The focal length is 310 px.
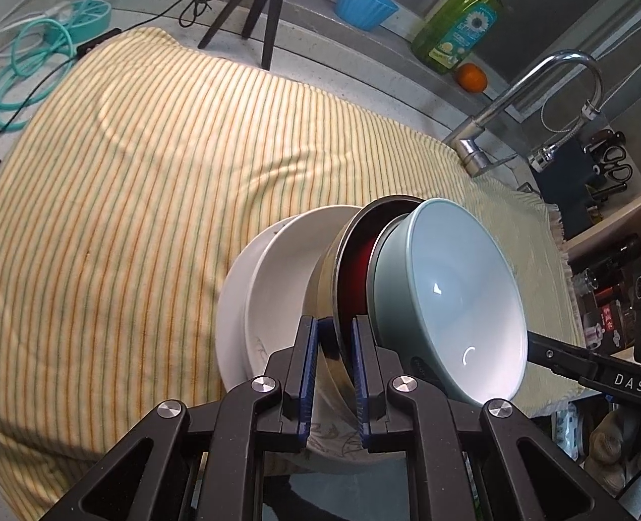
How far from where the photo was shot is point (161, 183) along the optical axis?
0.22m

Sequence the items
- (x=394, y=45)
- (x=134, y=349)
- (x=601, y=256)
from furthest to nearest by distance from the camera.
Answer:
(x=601, y=256)
(x=394, y=45)
(x=134, y=349)

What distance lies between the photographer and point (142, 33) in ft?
0.90

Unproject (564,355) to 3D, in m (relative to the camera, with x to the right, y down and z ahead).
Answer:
(0.141, 0.058, 0.134)

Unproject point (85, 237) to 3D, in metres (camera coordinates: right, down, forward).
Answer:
(-0.173, -0.014, 0.180)

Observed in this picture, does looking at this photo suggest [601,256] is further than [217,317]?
Yes

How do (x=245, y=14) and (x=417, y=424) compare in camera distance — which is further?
(x=245, y=14)

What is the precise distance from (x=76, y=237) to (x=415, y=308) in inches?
8.91

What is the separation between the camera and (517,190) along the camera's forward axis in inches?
21.40

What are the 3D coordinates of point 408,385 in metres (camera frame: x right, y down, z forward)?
(0.024, 0.036, 0.080)

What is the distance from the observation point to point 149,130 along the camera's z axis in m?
0.23

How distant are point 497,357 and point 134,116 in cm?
34.1

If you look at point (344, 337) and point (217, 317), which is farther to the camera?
point (217, 317)

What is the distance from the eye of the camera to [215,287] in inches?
8.43

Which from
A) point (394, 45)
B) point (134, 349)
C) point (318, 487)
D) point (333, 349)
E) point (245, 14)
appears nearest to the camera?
point (333, 349)

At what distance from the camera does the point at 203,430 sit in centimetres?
6.8

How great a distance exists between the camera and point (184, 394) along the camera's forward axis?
17.7 cm

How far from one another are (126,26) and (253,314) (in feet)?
1.62

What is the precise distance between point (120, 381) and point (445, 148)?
0.52m

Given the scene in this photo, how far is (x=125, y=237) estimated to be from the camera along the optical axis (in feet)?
0.64

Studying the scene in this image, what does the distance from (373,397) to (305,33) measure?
0.54m

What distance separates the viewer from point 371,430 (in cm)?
6.7

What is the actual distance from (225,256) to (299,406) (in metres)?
0.17
